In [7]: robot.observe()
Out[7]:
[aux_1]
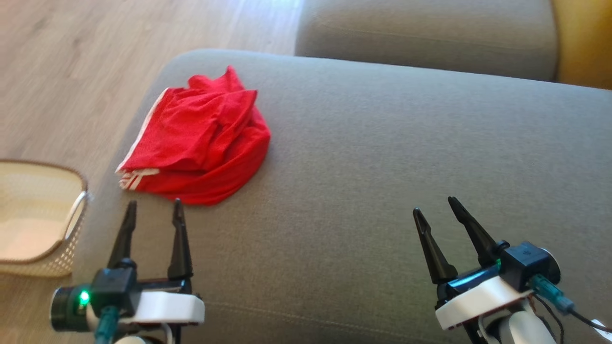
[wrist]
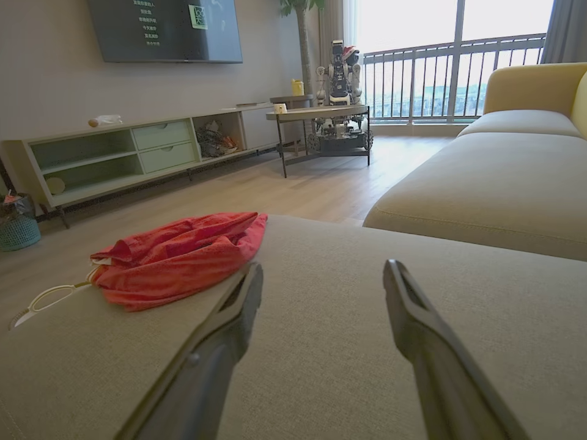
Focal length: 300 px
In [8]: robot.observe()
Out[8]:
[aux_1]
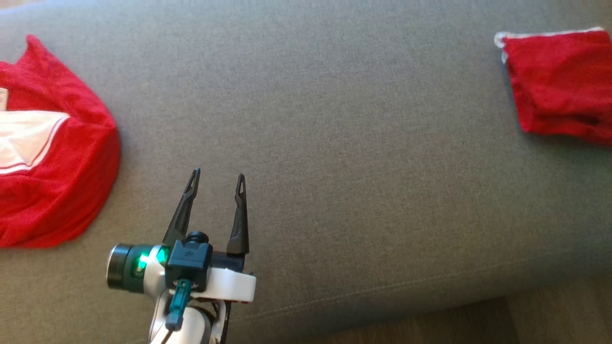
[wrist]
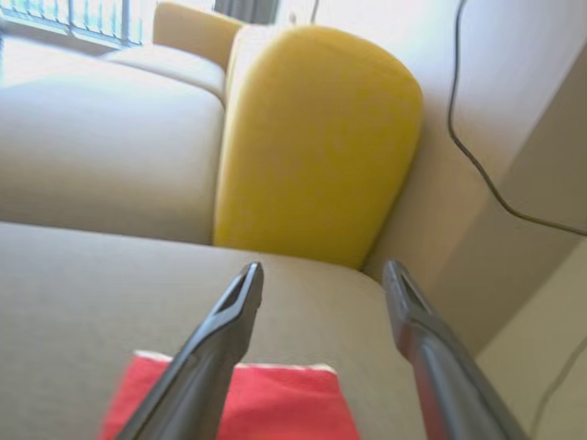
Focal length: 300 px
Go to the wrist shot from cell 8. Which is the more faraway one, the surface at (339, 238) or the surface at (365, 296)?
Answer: surface at (339, 238)
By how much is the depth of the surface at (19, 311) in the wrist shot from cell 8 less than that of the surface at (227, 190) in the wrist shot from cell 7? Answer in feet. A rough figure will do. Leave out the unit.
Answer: 7
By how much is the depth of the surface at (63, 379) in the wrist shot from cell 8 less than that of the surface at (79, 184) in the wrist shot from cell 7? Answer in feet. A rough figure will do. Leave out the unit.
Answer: 6
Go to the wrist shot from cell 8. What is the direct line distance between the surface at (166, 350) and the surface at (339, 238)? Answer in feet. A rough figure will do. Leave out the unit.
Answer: 1
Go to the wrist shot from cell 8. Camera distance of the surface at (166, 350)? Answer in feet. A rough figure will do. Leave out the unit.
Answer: 1
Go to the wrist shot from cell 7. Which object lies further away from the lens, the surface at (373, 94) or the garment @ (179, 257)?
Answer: surface at (373, 94)
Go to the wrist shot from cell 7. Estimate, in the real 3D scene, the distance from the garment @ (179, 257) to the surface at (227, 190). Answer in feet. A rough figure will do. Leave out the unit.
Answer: 6
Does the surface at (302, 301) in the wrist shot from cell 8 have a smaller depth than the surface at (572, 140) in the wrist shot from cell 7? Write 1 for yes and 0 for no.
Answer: 1
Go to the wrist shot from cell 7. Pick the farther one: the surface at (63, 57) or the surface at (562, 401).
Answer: surface at (63, 57)
